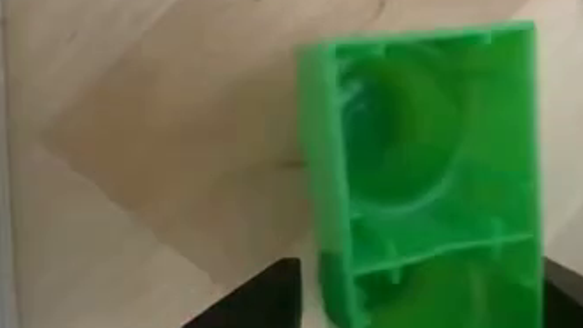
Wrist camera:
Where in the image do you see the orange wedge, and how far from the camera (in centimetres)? No orange wedge in view, so I can't say.
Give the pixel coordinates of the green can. No green can in view, so I can't say.
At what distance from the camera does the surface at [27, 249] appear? It's roughly 10.7 cm from the lens.
